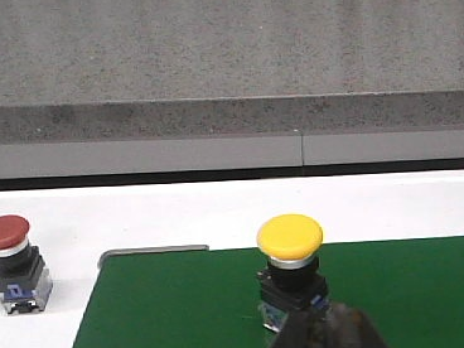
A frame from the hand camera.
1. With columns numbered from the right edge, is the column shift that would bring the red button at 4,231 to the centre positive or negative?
negative
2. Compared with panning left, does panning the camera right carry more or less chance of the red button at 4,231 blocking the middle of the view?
less
